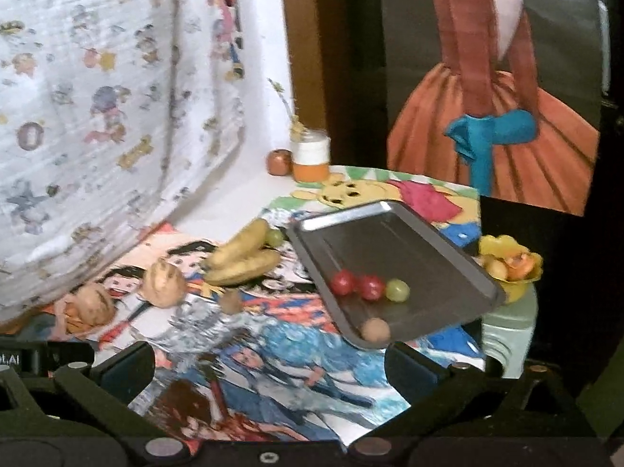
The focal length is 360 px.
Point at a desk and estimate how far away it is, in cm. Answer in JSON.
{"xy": [218, 178], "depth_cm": 68.4}
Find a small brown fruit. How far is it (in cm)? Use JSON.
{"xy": [376, 330], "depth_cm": 31.8}
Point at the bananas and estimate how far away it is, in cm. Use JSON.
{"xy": [242, 258], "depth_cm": 43.5}
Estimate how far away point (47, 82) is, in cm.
31.9
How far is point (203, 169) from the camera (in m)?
0.60
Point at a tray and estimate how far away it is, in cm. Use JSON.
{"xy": [447, 254], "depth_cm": 42.6}
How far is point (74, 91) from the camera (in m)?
0.36
